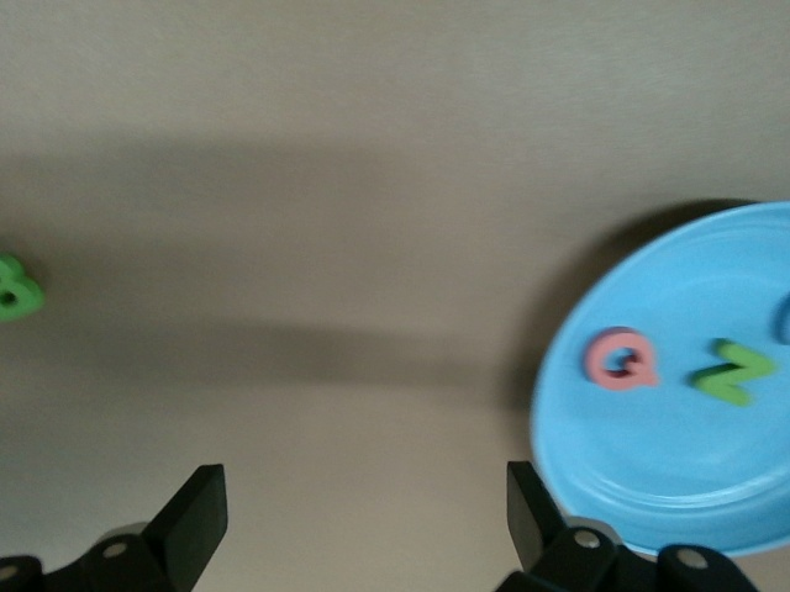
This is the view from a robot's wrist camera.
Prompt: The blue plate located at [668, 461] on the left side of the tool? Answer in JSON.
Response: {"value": false}

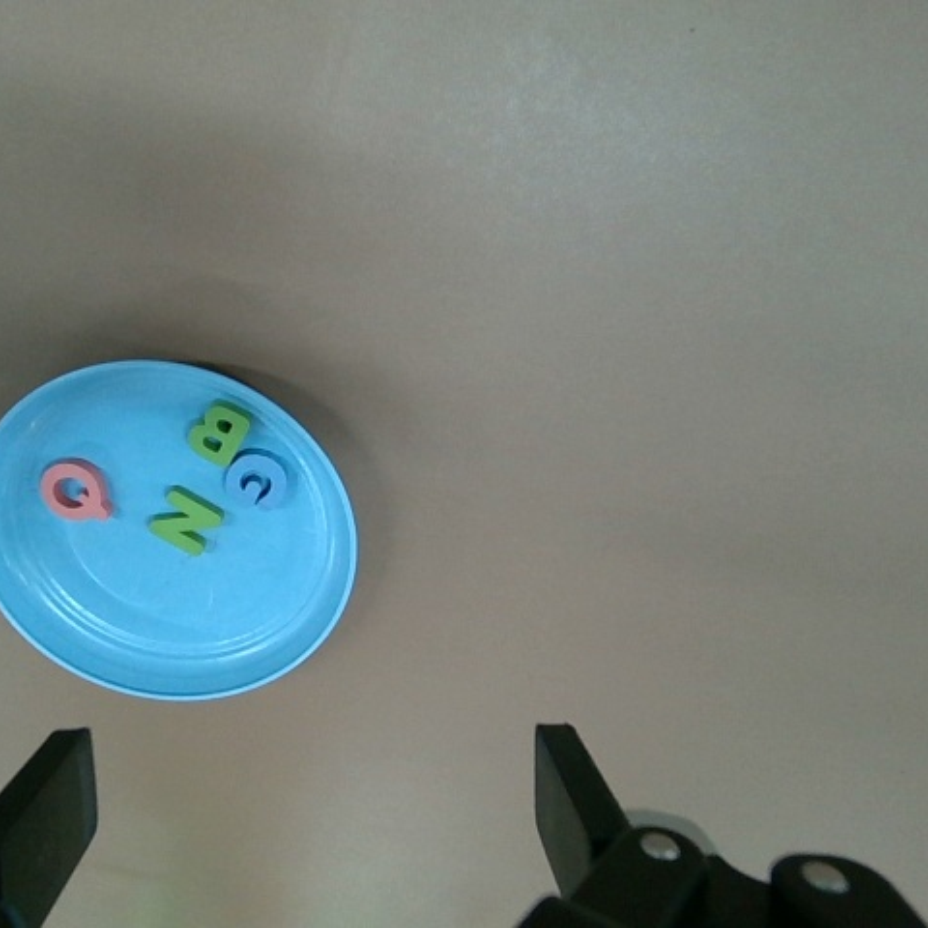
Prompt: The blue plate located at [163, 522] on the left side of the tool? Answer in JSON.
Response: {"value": true}

